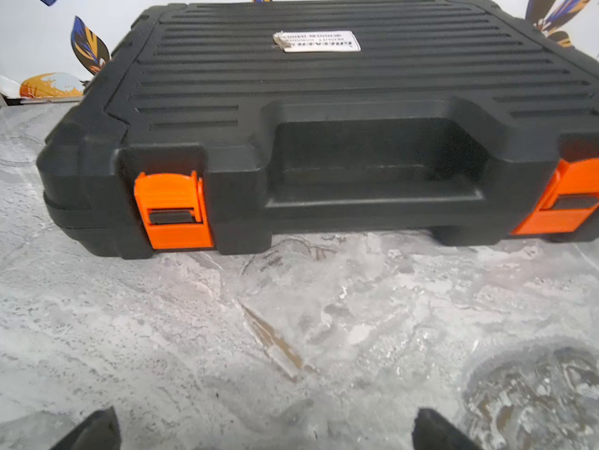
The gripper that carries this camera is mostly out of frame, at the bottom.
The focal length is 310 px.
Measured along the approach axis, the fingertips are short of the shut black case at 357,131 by fourteen centimetres.
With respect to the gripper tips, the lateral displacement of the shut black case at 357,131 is six centimetres to the right.
